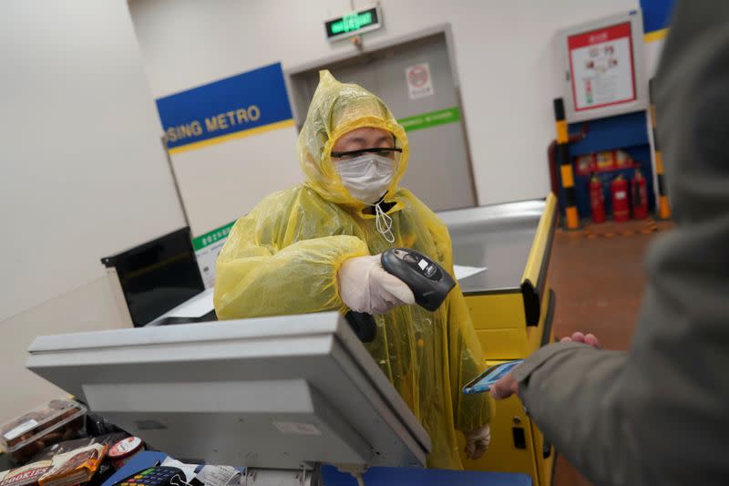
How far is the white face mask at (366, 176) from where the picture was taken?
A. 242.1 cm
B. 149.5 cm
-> B.
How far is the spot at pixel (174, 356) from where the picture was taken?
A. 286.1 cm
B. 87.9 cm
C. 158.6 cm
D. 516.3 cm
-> B.
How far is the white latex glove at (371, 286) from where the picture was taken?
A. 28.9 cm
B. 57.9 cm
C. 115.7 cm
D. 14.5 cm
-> C.
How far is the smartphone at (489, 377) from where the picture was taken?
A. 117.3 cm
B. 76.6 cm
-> A.
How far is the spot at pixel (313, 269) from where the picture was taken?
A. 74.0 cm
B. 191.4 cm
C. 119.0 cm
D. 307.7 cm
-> C.
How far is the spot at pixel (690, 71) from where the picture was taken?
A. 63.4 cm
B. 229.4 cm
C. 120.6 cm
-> A.
